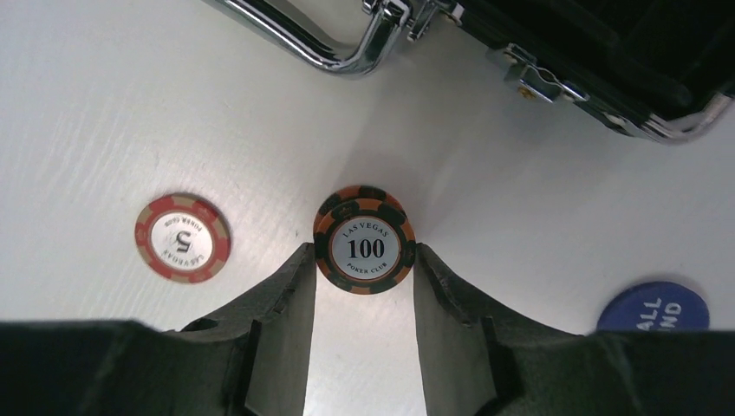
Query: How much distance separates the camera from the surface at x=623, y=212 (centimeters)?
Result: 15.3 cm
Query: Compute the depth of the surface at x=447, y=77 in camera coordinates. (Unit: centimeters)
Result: 13.9 cm
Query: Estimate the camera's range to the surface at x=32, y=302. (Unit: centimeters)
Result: 17.0 cm
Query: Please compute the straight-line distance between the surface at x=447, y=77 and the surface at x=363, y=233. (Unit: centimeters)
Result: 6.6 cm
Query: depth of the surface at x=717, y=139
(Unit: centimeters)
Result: 14.4 cm
